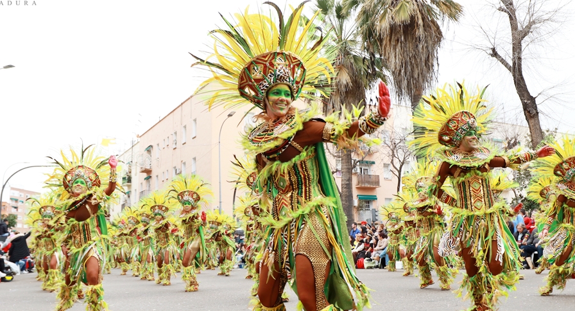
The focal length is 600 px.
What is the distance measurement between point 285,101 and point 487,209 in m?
3.13

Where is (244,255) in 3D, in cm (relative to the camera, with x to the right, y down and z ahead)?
(-120, 280, 1700)

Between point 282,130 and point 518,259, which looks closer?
point 282,130

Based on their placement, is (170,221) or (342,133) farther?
(170,221)

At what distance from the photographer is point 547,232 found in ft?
29.6

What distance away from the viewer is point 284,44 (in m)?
4.62

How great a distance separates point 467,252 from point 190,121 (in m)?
38.1

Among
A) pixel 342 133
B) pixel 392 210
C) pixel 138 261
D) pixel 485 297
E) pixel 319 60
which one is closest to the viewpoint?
pixel 342 133

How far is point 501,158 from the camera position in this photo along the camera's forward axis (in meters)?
6.54

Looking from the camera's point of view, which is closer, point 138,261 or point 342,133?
point 342,133

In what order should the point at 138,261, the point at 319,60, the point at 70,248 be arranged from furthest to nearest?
the point at 138,261 > the point at 70,248 > the point at 319,60

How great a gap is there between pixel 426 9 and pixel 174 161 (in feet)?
104

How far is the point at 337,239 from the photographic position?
4196 millimetres

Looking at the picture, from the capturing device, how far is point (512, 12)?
17.4m

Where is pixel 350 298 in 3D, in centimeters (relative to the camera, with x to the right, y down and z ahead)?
(42, 96, 405)

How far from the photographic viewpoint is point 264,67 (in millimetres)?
4471

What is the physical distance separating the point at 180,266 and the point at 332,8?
10499mm

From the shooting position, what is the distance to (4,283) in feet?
56.7

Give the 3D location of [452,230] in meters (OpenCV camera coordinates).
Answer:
(1.87, 0.85, 6.81)

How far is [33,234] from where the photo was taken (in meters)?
14.6

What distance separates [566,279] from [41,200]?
10.4 metres

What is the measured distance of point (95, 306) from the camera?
740 cm

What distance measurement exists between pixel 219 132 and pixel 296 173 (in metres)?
34.6
